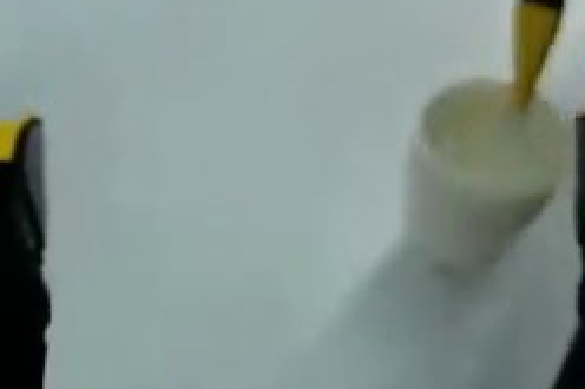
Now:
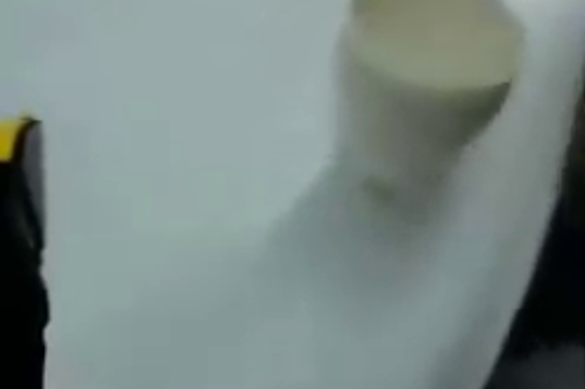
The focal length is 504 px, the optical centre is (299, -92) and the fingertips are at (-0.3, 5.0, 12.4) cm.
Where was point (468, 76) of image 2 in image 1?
[523, 173]
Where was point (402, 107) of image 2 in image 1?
[467, 203]
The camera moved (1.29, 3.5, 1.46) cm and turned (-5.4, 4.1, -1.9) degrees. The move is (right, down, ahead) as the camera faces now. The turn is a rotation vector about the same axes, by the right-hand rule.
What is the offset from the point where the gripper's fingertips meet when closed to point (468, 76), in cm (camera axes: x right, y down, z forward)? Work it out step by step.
Match in image 1: (523, 173)
Lens distortion: too large to triangulate
Depth by eye ~ 16.4 cm
Right of the camera ~ 6.0 cm
Down from the camera ~ 5.9 cm
From the fingertips = (right, down, depth) - fingertips = (6.0, 5.9, 16.4) - (-0.3, 5.0, 12.4) = (6.3, 0.9, 4.0) cm
Would the fingertips close on that exact spot? no
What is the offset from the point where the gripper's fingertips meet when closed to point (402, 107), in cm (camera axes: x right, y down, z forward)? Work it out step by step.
Match in image 1: (467, 203)
Lens distortion: too large to triangulate
Depth by eye ~ 16.2 cm
Right of the camera ~ 3.6 cm
Down from the camera ~ 6.9 cm
From the fingertips = (right, down, depth) - fingertips = (3.6, 6.9, 16.2) - (-0.3, 5.0, 12.4) = (3.9, 1.9, 3.8) cm
Would the fingertips close on that exact spot? no
